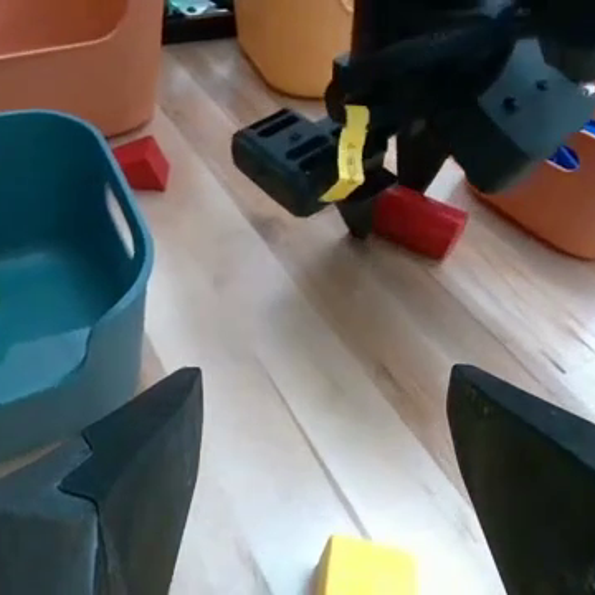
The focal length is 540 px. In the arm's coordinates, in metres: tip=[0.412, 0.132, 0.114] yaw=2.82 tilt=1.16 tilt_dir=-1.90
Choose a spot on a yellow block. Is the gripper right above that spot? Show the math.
Yellow block: pixel (362, 567)
Where the gripper would land: (293, 591)
Error right in the image ≈ 0.021 m
Error up in the image ≈ -0.002 m
Image right, in the arm's axes = (cos(yaw), sin(yaw)) = (cos(2.82), sin(2.82)) = (-0.949, 0.316)
Image up, in the arm's axes = (-sin(yaw), cos(yaw)) = (-0.316, -0.949)
Move = error right × image right + error up × image up = 0.021 × (-0.949, 0.316) + (-0.002) × (-0.316, -0.949) = (-0.019, 0.009) m
Target = tip + move = (0.412, 0.132) + (-0.019, 0.009) = (0.393, 0.141) m
Distance to move = √((-0.019)² + 0.009²) = 0.021 m
Lined up (within 0.02 m)? 0.021 ≥ 0.02, so no
